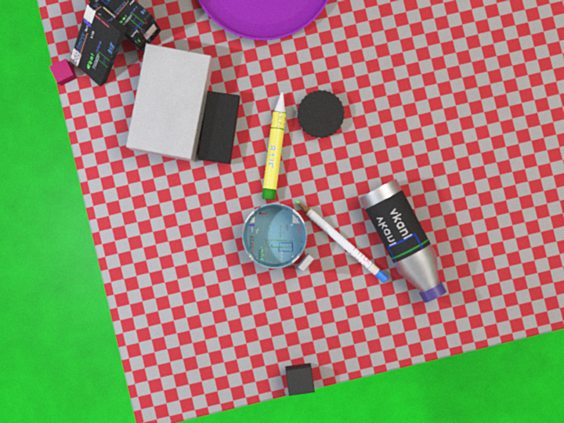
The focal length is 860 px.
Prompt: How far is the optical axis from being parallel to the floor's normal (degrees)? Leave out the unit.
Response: 2

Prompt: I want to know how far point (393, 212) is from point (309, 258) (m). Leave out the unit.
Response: 0.11

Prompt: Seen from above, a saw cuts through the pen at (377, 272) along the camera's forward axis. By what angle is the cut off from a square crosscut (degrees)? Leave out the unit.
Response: 42

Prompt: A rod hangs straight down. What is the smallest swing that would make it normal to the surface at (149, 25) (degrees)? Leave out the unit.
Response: 90

